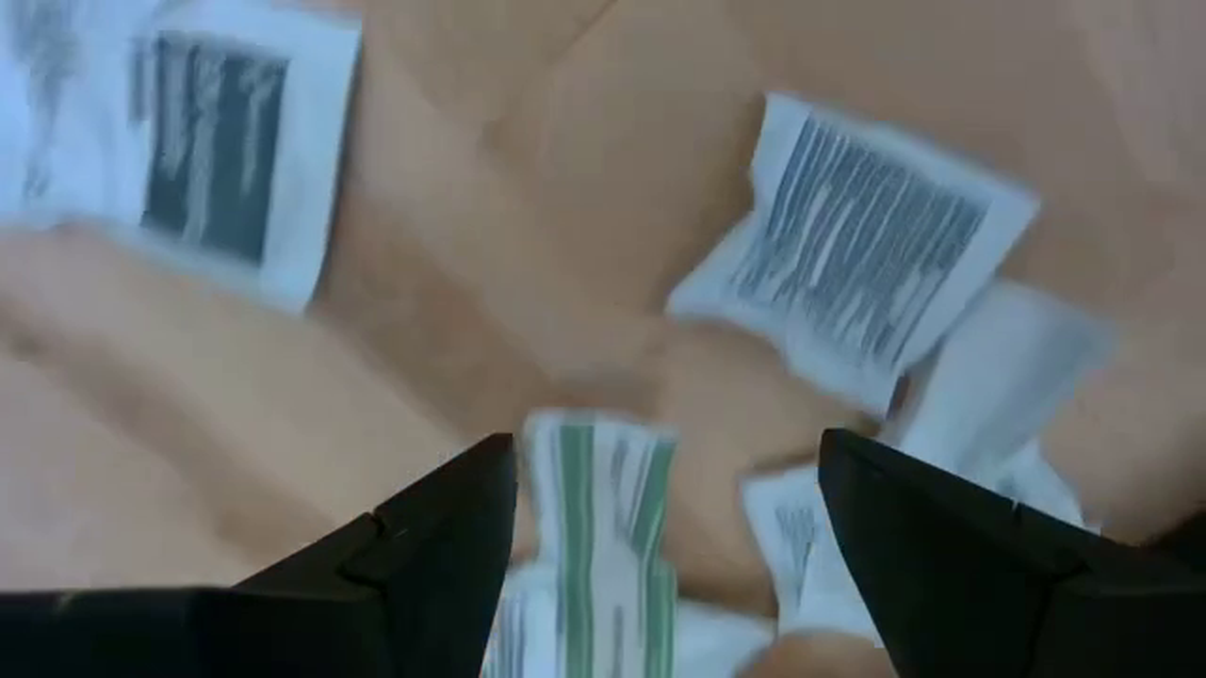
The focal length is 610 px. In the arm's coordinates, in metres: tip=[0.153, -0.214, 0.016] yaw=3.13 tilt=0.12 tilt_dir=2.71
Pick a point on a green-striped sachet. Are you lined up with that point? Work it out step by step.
Green-striped sachet: pixel (600, 509)
Going straight down, the gripper lands at: (646, 400)
Offset right in the image ≈ -0.010 m
Offset up in the image ≈ -0.025 m
Image right, in the arm's axes = (cos(yaw), sin(yaw)) = (cos(3.13), sin(3.13)) = (-1.000, 0.012)
Image up, in the arm's axes = (-sin(yaw), cos(yaw)) = (-0.012, -1.000)
Move = offset right × image right + offset up × image up = -0.010 × (-1.000, 0.012) + (-0.025) × (-0.012, -1.000) = (0.010, 0.025) m
Target = tip + move = (0.153, -0.214) + (0.010, 0.025) = (0.163, -0.189) m
Length of the move = √(0.010² + 0.025²) = 0.027 m
Lined up (within 0.02 m)? 0.027 ≥ 0.02, so no
